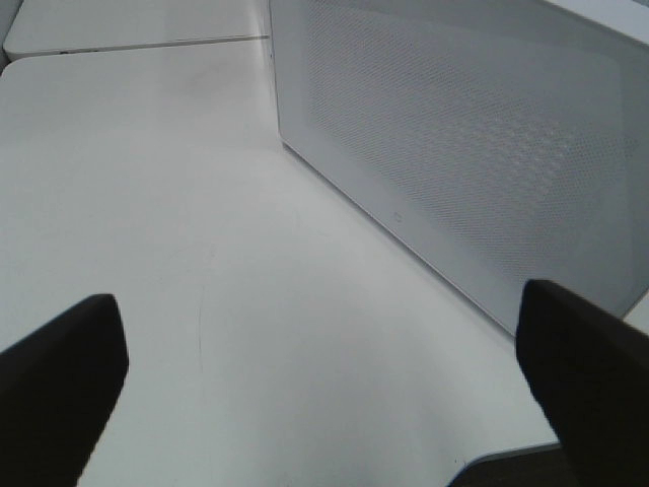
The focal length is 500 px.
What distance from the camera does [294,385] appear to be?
37.1 centimetres

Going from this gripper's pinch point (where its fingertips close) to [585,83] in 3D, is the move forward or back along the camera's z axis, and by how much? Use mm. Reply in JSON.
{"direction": "forward", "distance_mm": 125}

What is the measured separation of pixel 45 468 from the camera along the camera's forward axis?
8.8 cm

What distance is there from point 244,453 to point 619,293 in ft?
0.839

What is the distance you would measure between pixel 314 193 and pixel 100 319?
1.294 feet

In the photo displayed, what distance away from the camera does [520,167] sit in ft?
0.991

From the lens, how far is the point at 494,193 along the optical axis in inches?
12.95

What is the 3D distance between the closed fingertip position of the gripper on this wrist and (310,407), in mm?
261

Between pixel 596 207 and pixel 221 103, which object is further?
pixel 221 103

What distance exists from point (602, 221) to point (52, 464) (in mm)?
277

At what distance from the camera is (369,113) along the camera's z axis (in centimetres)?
39.3

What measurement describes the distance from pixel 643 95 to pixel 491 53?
0.082 meters

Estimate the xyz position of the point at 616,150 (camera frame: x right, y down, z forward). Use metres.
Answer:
(0.145, -0.035, 0.250)

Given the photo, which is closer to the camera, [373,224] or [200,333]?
[200,333]

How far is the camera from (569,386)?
0.335 ft

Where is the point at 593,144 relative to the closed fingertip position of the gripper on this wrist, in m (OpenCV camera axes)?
(0.138, -0.071, 0.137)

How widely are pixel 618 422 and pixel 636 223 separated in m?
0.208

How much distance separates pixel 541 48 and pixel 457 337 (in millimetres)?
227

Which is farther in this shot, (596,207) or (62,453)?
(596,207)

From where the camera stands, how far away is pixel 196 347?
15.40 inches

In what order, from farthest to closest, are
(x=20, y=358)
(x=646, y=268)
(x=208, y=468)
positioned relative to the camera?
(x=208, y=468), (x=646, y=268), (x=20, y=358)

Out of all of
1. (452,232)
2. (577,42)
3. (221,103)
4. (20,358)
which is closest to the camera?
(20,358)

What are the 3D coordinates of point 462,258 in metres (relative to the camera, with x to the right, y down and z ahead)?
(0.110, 0.029, 0.392)

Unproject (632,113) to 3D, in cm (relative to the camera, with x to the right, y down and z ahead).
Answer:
(14.4, -5.0, 23.5)

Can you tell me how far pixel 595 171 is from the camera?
0.264 metres

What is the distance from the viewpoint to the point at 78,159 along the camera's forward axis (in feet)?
1.747

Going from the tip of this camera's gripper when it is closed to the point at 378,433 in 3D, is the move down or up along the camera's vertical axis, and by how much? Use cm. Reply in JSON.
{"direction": "down", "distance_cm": 11.5}
